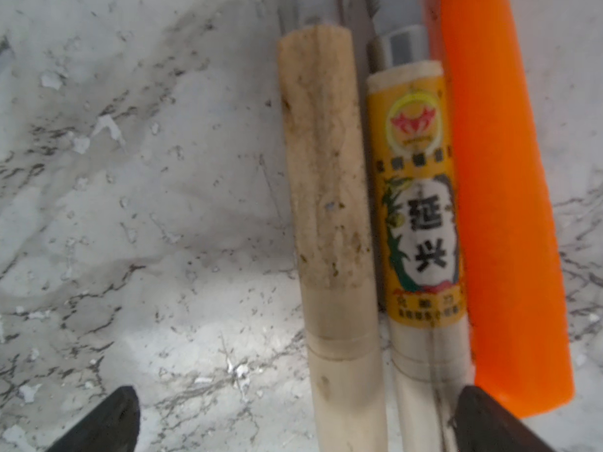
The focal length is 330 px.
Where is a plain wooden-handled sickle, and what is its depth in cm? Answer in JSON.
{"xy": [314, 56], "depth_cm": 8.3}
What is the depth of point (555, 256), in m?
0.10
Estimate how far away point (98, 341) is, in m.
0.12
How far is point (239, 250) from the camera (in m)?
0.11
